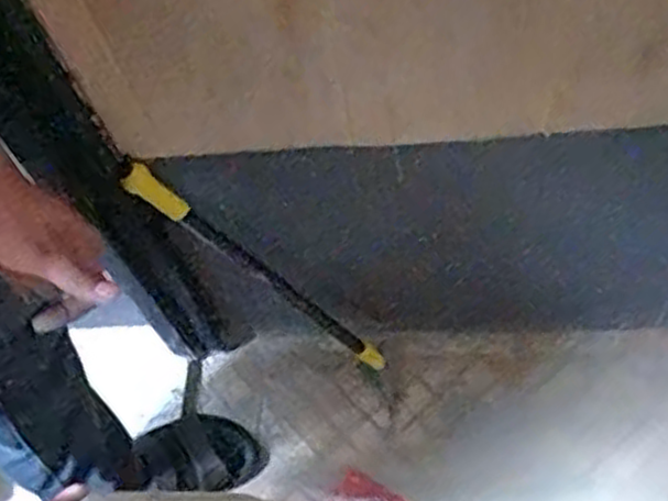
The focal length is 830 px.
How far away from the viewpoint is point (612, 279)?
1.179m

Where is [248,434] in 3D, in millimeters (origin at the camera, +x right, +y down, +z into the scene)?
(-128, 279, 1261)

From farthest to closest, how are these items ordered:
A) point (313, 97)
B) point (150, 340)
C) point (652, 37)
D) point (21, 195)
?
point (150, 340), point (313, 97), point (652, 37), point (21, 195)

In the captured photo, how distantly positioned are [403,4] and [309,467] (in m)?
0.759

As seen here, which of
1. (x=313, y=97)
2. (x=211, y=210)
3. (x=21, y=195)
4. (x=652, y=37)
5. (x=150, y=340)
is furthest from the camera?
(x=150, y=340)

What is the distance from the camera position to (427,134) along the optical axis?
2.817 feet

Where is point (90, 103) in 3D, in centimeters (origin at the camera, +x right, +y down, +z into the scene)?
(-23.4, -14.2, 82.3)

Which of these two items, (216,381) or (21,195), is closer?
(21,195)

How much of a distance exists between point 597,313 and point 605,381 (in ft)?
0.399

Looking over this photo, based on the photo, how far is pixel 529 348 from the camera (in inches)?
51.18

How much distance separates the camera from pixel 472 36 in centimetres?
74.3

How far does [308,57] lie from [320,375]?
2.135 feet

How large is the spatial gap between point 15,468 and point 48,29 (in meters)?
0.519

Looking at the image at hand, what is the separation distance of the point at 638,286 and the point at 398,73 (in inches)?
22.51

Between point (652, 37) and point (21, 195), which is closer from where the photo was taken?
point (21, 195)

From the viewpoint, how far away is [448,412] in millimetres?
1247

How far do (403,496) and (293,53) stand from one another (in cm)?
71.3

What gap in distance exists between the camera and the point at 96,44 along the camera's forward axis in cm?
75.1

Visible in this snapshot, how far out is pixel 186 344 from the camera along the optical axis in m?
1.268

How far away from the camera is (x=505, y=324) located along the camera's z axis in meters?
1.306

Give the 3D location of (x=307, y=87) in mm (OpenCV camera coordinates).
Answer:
(-24, -154, 791)

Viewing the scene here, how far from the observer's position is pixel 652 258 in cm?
112.5
